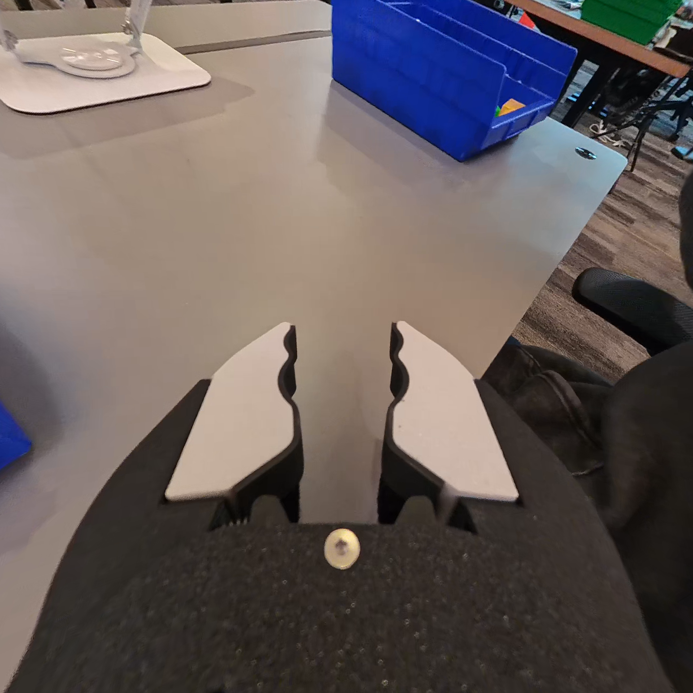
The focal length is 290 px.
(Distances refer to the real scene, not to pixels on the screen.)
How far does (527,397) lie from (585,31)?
5.451 ft

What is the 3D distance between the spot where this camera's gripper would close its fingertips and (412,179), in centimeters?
30.1

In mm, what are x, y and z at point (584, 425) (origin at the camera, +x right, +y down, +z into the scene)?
(235, 78, 288)

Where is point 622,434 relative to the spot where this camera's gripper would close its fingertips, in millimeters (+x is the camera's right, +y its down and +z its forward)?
(232, 83, 100)

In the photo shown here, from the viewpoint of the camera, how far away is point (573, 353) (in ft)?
4.00

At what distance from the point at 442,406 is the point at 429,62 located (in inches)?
17.89

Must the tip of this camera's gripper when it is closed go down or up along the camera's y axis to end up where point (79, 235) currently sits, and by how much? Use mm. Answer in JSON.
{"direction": "up", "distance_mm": 79}

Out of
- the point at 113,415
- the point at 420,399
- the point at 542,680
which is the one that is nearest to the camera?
the point at 542,680

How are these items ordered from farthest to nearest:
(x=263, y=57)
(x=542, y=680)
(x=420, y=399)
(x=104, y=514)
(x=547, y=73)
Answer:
(x=263, y=57), (x=547, y=73), (x=420, y=399), (x=104, y=514), (x=542, y=680)

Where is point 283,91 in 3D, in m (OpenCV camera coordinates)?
(-0.090, -0.365, 0.416)

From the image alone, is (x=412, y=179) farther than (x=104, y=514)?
Yes

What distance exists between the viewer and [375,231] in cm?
29.6

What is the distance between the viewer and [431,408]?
81 millimetres

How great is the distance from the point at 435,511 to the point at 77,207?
34.2 centimetres

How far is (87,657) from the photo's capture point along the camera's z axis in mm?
38

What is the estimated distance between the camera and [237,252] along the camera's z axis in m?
0.25

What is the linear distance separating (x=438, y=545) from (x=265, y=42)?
0.72 m

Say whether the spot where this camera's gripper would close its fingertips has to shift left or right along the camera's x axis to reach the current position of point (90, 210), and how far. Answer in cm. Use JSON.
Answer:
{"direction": "left", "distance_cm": 21.6}

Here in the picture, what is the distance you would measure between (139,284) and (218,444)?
205 mm

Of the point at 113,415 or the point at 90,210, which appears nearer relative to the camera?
the point at 113,415

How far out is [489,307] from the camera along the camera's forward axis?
10.56 inches

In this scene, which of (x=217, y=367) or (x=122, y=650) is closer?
(x=122, y=650)

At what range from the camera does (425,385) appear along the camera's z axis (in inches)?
3.52

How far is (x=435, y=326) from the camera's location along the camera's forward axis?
24.6 cm

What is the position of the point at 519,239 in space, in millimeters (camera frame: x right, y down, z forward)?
(197, -121, 330)

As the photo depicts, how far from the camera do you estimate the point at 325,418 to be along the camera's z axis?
0.19 meters

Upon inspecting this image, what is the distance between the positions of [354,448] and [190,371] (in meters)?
0.12
